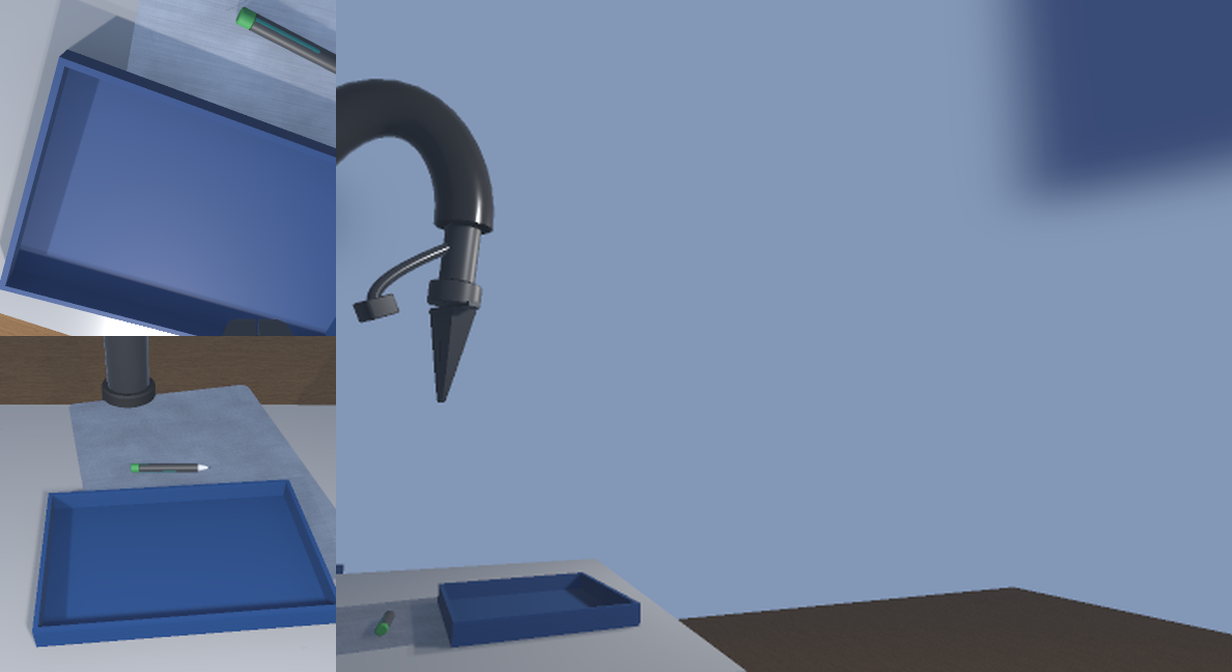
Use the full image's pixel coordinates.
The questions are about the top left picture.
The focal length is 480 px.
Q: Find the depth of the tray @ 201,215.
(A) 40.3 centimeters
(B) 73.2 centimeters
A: A
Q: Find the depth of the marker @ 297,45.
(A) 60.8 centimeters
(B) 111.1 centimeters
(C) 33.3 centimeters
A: C
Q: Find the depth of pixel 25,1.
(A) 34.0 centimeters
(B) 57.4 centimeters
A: A
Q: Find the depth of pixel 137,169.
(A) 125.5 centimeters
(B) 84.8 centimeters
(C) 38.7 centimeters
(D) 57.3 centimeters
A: C
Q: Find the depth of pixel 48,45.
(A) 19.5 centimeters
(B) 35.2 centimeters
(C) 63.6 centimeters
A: B
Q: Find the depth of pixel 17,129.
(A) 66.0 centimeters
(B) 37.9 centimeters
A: B
